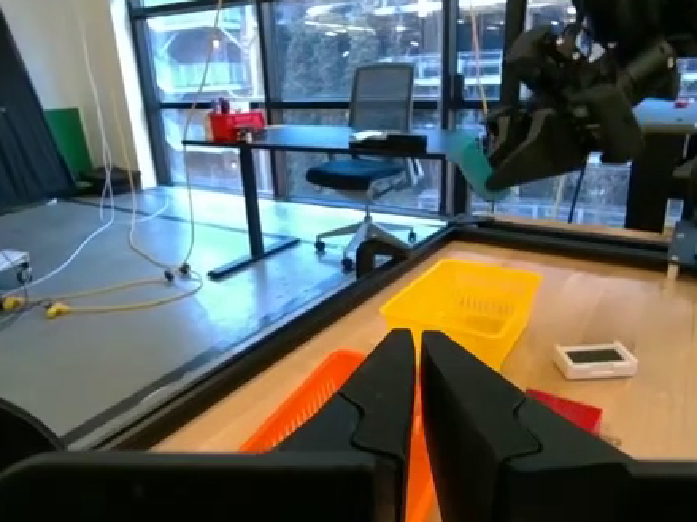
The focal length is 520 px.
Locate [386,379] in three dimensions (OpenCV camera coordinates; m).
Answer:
(0.006, 0.018, 0.079)

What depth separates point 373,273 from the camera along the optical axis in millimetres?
654

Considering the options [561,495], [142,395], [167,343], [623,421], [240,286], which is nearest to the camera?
[561,495]

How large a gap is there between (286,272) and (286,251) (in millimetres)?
351

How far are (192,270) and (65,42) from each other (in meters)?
2.739

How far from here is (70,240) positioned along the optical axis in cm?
377.6

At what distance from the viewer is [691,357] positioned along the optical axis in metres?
0.463

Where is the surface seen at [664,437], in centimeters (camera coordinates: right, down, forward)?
(23.3, 13.0, 36.8)

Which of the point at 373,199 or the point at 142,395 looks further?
the point at 373,199

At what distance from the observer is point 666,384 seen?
0.428 metres

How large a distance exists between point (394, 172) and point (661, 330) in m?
2.486

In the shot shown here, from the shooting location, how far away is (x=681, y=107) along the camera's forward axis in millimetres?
1199

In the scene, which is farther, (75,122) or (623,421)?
(75,122)

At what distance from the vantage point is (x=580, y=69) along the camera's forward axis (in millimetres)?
429

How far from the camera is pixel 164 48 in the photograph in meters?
4.479

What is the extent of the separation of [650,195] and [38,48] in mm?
4834

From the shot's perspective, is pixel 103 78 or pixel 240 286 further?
pixel 103 78

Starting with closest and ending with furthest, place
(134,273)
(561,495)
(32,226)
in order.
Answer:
1. (561,495)
2. (134,273)
3. (32,226)

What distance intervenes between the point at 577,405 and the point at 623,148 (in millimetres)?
195

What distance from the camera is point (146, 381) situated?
2.016 metres

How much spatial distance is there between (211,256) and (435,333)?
3315 millimetres

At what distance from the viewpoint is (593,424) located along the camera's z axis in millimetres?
347

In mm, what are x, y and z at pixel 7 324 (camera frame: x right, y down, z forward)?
(-1671, 311, 2551)
